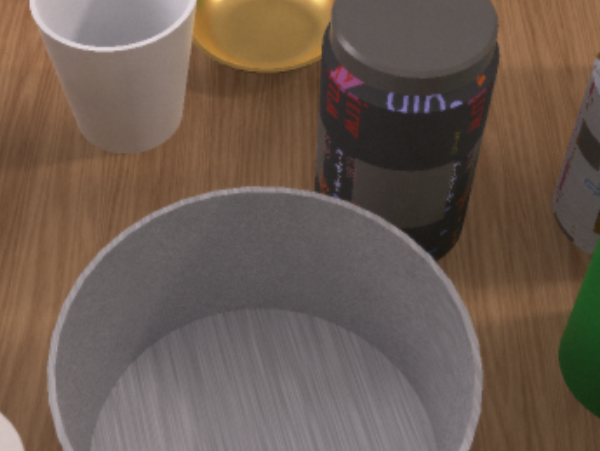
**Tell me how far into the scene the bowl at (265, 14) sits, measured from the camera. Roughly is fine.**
0.70 meters

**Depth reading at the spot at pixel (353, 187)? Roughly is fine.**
0.54 meters

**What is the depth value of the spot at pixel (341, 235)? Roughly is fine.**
0.51 meters

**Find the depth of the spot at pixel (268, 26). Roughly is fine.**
0.69 meters

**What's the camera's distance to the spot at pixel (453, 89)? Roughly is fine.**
0.48 meters

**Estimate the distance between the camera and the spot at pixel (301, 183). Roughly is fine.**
0.62 meters

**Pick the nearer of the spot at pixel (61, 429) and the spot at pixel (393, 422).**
The spot at pixel (61, 429)

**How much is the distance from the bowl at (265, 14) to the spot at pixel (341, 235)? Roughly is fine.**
0.23 meters

